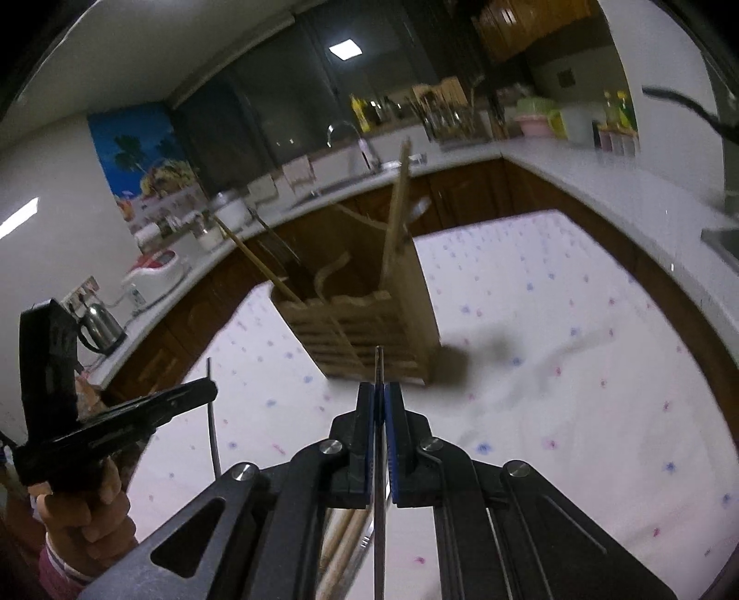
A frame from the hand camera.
(1) What depth would a depth sensor at the camera report for the rice cooker at (153, 274)?
[A] 0.59 m
[B] 0.98 m
Solution: B
(2) Need depth of point (295, 315) from the camera.
[A] 0.29 m
[B] 0.15 m
Solution: A
(3) From the camera's viewpoint, is point (347, 105) closer in than the slatted wooden utensil holder at (369, 333)?
[A] Yes
[B] No
Solution: B
(4) Measured from the camera, is point (378, 114) farther than point (189, 362)?
[A] Yes
[B] No
Solution: A
(5) Give the 3D distance separating point (378, 114) and the rice cooker at (153, 274).
[A] 2.87 m
[B] 5.27 m
[C] 1.56 m
Solution: C
